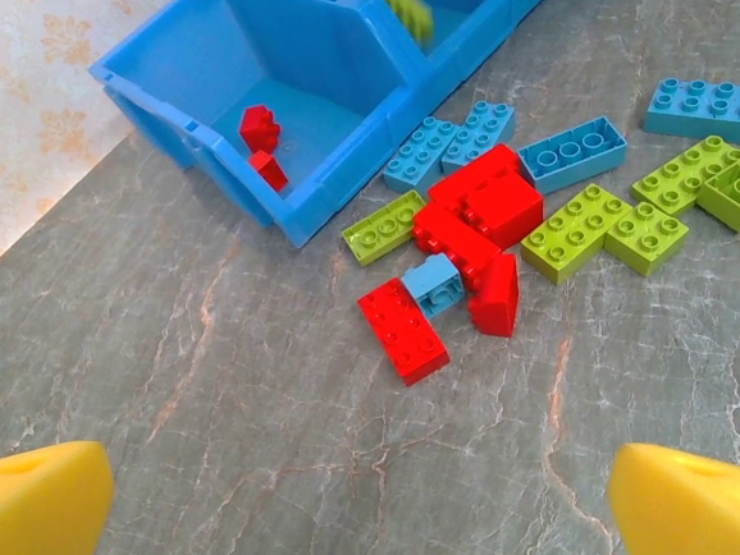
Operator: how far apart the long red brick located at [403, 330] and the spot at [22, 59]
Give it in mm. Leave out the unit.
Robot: 469
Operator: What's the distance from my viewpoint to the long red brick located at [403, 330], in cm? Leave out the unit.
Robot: 31.3
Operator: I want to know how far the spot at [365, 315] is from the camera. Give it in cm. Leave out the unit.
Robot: 32.8
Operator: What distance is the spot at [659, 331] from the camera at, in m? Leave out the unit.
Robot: 0.290
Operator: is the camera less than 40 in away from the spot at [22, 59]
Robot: yes
